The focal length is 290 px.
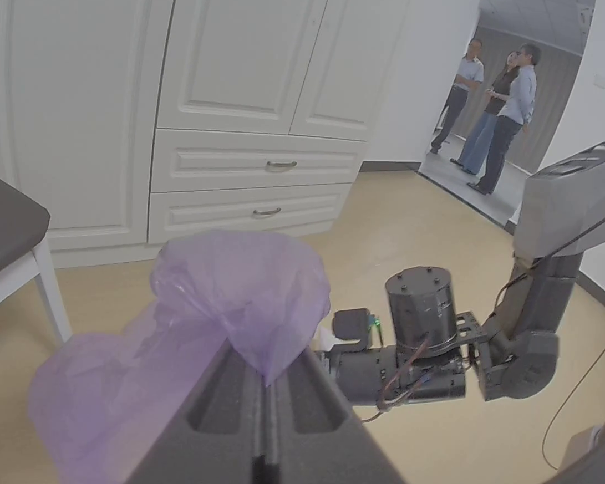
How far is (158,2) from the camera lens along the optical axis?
0.39m

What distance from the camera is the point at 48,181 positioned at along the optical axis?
49.8 centimetres

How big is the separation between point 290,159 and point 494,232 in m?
1.85

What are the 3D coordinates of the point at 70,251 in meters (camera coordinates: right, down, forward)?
(-0.641, 0.060, 0.659)

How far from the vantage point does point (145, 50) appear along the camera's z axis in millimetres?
448

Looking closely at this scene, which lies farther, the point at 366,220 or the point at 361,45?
the point at 366,220

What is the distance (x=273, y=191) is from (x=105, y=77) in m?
0.61

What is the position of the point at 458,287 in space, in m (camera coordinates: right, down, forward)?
(0.723, 0.232, 1.290)

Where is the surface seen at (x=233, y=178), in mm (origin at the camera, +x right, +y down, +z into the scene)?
(-202, -182, 810)

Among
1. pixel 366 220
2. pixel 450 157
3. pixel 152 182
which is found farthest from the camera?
pixel 450 157

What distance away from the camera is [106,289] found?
2.308 feet

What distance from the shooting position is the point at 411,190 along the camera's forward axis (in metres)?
2.13

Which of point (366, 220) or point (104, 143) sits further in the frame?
point (366, 220)

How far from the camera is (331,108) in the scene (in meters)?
0.85

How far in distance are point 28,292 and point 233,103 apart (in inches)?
30.06

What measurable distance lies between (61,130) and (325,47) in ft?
2.35

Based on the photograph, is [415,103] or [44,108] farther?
[415,103]

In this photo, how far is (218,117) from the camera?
65.4 centimetres

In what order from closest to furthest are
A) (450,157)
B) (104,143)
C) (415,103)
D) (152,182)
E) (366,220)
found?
(104,143), (152,182), (366,220), (415,103), (450,157)

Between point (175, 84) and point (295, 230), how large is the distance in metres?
0.74

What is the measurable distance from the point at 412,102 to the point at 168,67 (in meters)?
1.99

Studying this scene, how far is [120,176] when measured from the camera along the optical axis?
1.985 ft

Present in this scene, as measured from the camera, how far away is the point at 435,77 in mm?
1965
